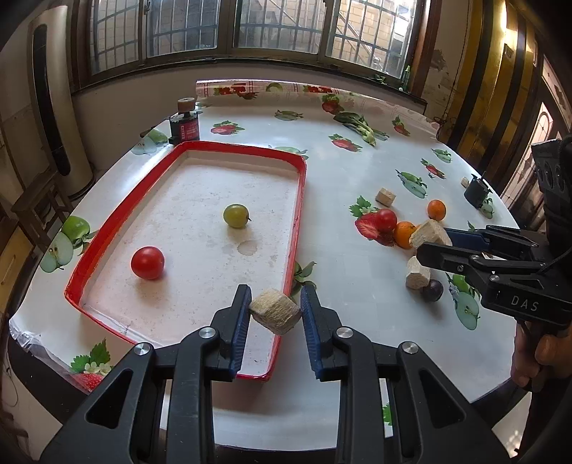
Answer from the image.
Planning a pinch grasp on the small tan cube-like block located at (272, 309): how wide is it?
2.5 centimeters
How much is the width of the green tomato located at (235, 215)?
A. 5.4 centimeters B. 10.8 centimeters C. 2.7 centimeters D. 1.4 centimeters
C.
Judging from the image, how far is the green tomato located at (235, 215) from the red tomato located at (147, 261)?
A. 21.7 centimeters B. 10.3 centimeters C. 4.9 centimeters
B.
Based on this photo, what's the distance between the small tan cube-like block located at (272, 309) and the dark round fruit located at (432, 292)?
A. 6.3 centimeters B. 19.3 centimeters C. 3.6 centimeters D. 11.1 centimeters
B.
